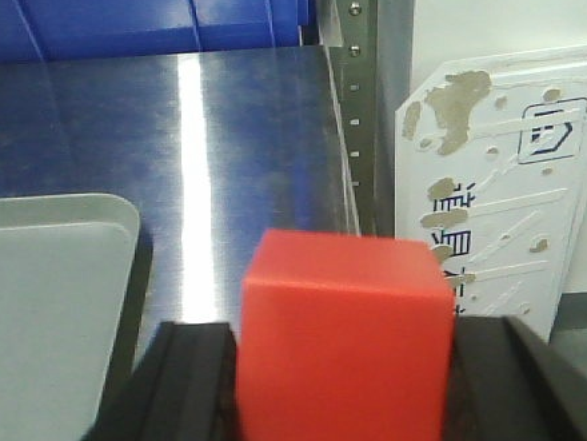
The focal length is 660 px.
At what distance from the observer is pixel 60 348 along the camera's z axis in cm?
34.6

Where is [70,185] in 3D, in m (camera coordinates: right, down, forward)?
(-0.146, -0.024, 0.447)

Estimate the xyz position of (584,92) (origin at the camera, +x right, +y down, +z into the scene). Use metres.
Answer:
(0.395, -0.173, 0.867)

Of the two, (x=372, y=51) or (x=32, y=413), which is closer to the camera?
(x=32, y=413)

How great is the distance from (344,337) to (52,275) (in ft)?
1.029

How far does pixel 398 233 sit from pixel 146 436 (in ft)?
2.983

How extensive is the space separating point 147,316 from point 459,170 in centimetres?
64.6

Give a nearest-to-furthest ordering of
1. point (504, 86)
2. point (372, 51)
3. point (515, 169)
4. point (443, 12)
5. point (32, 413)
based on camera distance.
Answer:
point (32, 413) < point (372, 51) < point (443, 12) < point (504, 86) < point (515, 169)

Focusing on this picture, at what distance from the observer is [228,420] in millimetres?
101

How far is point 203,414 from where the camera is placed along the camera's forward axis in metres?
0.089

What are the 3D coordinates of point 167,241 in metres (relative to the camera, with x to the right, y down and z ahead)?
(-0.074, 0.012, 0.400)

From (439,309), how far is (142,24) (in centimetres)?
52.8

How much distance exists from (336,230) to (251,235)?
0.051 metres

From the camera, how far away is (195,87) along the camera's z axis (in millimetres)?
527

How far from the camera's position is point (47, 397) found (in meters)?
0.327

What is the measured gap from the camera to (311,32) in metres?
0.598

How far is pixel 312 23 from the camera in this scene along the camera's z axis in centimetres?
60.0

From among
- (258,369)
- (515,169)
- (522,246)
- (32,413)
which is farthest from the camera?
(522,246)

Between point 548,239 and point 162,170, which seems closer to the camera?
point 162,170

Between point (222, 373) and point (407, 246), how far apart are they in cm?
4.3

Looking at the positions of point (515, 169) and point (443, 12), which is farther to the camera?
point (515, 169)

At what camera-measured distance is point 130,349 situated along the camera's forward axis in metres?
0.346

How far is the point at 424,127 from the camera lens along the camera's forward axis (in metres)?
0.864
